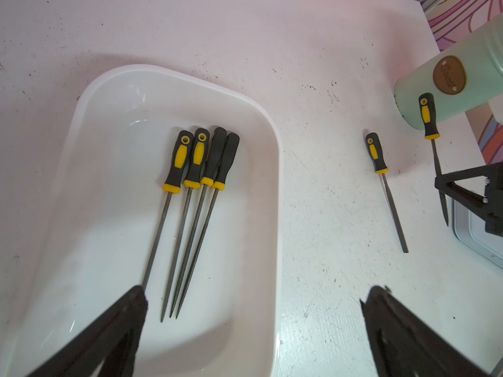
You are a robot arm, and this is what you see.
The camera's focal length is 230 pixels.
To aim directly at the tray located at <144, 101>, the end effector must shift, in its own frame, up.
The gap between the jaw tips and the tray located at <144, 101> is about 0.196 meters.
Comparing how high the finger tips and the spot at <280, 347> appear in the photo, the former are higher.
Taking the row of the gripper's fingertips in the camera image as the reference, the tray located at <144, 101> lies above it.
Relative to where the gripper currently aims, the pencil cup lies 0.322 meters right and 0.066 meters up.
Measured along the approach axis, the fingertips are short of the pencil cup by 0.288 meters.
